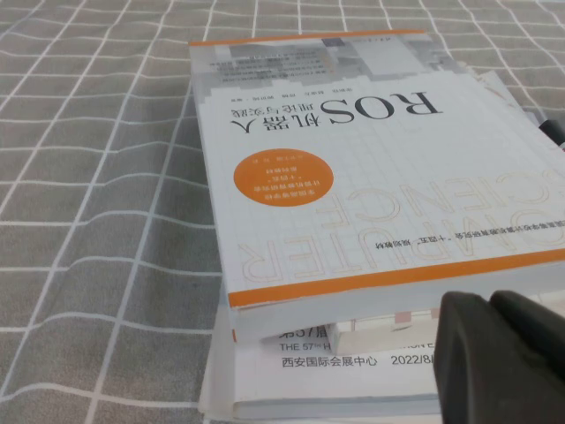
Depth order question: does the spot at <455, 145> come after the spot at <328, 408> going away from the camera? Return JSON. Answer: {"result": true}
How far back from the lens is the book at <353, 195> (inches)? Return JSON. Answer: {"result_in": 10.5}
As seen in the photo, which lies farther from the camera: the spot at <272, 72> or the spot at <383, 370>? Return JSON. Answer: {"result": "spot at <272, 72>"}
